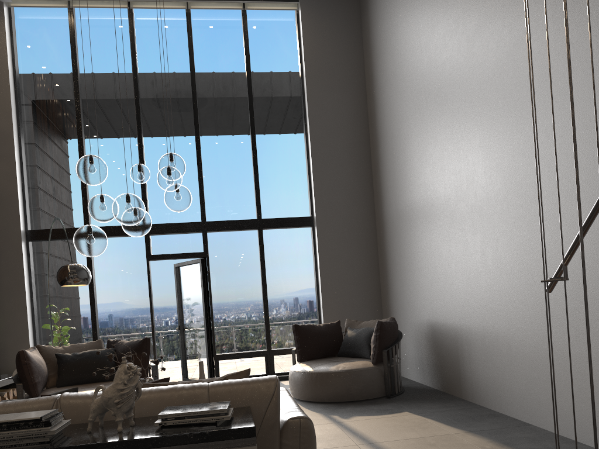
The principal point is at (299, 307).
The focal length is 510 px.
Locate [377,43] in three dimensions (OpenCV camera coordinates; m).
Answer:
(1.12, -3.81, 7.37)

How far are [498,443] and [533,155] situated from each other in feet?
7.31

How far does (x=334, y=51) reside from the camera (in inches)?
314

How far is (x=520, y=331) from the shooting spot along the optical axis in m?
4.32

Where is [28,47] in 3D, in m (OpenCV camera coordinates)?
(-4.02, -3.85, 7.58)

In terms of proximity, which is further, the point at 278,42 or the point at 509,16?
the point at 278,42

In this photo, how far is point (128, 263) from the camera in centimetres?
778

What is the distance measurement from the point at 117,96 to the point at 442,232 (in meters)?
5.37

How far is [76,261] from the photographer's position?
767 centimetres

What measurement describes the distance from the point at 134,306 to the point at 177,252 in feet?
3.45

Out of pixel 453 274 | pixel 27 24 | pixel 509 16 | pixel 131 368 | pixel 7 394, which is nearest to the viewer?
pixel 131 368

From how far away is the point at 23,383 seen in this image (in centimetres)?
518

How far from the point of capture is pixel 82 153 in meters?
7.59

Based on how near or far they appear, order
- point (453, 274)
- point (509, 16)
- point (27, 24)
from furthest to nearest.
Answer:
point (27, 24), point (453, 274), point (509, 16)

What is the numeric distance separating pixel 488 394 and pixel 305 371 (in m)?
2.01

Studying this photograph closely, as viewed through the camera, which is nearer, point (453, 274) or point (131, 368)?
point (131, 368)

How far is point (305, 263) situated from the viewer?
8.17 metres

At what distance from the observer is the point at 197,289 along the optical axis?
26.6 feet

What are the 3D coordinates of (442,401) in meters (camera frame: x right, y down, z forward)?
(1.52, 1.00, 5.45)

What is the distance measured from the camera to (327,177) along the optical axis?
7.96 meters

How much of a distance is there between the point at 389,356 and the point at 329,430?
1.75 m

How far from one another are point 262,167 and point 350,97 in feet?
5.74

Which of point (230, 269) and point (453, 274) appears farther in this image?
point (230, 269)
